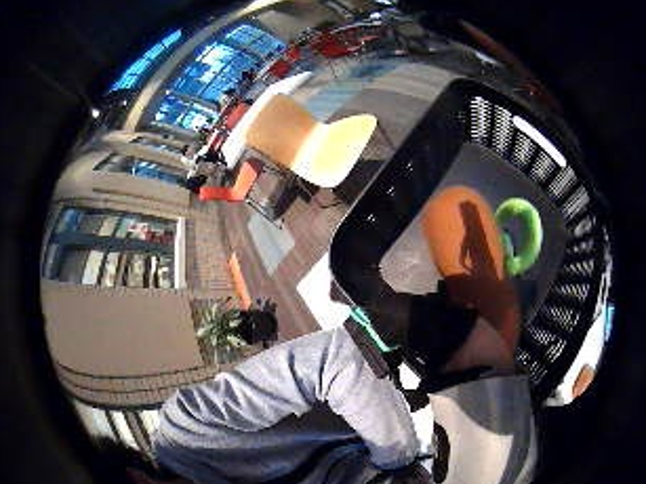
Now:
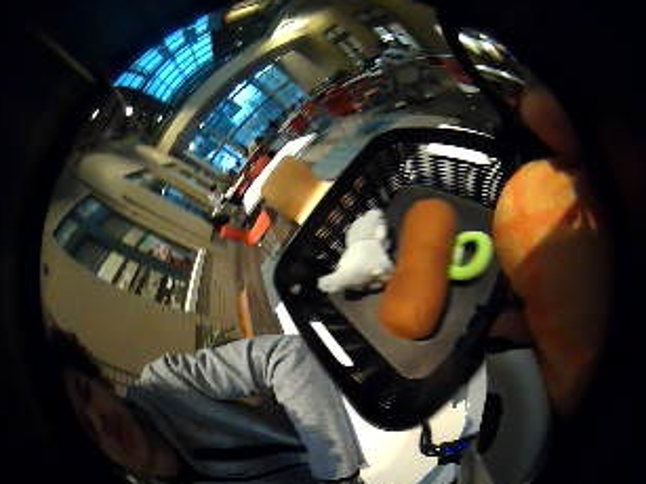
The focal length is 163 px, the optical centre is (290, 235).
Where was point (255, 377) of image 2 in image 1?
[305, 395]
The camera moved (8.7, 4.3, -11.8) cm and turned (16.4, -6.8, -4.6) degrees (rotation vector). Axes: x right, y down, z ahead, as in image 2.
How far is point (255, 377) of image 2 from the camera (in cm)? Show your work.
Same point in image 1: (305, 395)
Lens distortion: too large to triangulate
Estimated depth ≈ 23.1 cm
